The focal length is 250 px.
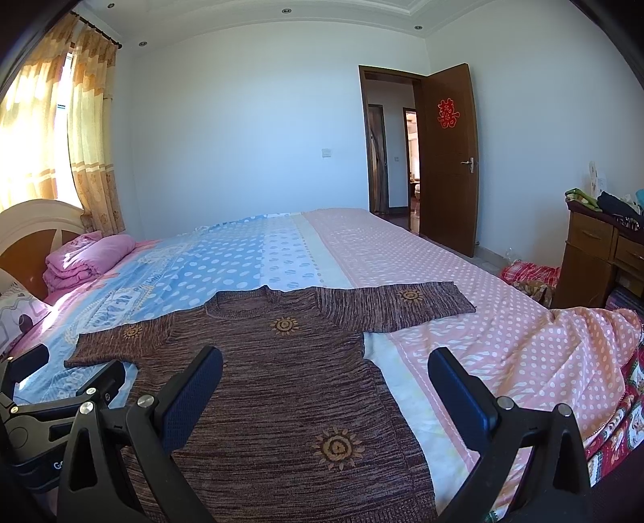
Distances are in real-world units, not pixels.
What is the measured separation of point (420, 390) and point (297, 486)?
0.649 feet

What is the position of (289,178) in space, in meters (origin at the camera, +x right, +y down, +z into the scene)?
(-0.351, -0.967, 2.274)

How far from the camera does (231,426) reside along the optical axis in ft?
0.828

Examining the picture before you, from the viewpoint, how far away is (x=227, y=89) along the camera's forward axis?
177.1 cm

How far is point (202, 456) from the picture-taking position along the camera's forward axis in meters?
0.207

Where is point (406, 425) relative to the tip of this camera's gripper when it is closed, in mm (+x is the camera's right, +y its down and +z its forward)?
(96, 139, 116)

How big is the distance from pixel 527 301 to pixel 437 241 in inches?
97.24

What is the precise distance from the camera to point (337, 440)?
23.8 cm

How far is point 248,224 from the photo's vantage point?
138.1 centimetres

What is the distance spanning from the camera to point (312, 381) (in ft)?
1.065

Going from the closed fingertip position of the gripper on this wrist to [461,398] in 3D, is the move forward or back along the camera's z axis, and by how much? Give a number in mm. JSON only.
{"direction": "back", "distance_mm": 58}

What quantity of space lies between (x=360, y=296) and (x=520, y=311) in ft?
1.175

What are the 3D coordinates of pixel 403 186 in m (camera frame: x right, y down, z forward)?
(1.416, -1.643, 4.101)

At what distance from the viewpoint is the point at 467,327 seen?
386 mm

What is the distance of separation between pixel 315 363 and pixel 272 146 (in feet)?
7.564

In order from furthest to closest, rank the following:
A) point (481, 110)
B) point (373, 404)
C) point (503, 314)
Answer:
point (481, 110), point (503, 314), point (373, 404)

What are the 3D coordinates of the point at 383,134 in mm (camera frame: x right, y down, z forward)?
(1010, -2461, 3668)

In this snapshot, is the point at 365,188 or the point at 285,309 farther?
the point at 365,188

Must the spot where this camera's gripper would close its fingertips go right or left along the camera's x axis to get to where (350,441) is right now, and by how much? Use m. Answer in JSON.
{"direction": "right", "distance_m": 0.028}

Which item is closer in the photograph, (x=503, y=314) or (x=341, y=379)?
(x=341, y=379)

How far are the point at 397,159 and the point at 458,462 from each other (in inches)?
177.70

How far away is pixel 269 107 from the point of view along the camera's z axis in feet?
6.398

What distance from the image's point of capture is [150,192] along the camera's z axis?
1.962 m

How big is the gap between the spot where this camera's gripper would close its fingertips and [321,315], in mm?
337

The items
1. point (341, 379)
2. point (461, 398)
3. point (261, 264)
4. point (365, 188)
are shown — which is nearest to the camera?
point (461, 398)

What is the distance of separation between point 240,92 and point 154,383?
2551 mm

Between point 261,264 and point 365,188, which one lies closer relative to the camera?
point 261,264
